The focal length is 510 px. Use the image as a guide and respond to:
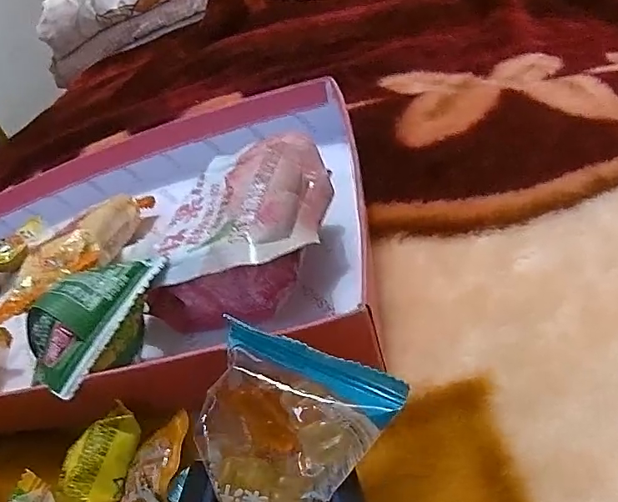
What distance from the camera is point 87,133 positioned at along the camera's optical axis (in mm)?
432

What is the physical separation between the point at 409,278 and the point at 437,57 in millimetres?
259

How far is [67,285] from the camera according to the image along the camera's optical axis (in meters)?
0.161

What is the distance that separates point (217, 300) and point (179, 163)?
0.474 feet

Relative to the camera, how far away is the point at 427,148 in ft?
0.818

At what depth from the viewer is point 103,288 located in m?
0.162

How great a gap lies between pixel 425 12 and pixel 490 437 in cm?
51.9

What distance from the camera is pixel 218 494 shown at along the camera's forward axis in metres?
0.101

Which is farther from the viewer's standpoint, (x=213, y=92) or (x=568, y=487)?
(x=213, y=92)

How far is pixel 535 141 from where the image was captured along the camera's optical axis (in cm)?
23.0

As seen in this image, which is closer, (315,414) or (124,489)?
(315,414)

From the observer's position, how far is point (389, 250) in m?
0.198

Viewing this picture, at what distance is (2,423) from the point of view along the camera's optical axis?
16.6cm

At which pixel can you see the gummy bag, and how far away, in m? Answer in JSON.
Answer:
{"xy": [287, 443], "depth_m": 0.103}

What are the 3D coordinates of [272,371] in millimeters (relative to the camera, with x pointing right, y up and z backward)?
(-8, -27, -111)

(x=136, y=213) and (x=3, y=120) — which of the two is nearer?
(x=136, y=213)

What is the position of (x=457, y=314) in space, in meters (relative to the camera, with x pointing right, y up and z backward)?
(0.049, -0.020, -0.165)

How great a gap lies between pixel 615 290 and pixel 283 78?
1.102ft
